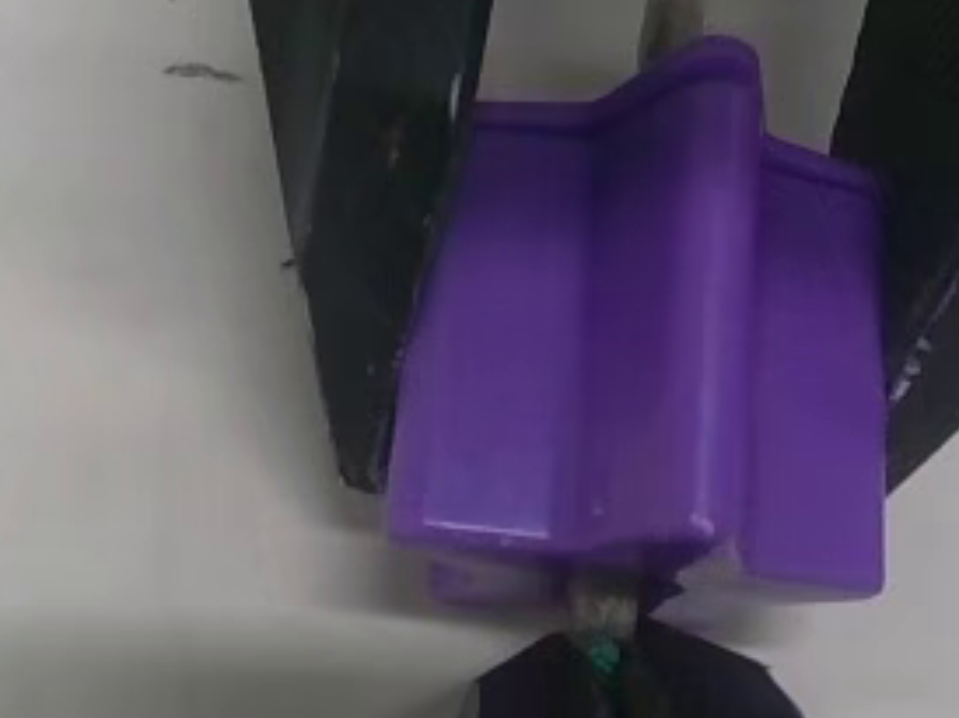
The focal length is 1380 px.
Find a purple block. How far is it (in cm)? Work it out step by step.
Pixel: (645, 355)
Edges: (630, 87), (638, 566)
Span in the image = √((638 - 630)² + (566 - 87)²) = 479 px
Physical span ≈ 3.1 cm
Distance from the camera = focal length × physical span / span in the image = 1380 × 3.1 / 479 = 8.9 cm
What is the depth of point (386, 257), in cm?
8.3
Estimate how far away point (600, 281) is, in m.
0.088
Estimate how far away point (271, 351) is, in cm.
10.9
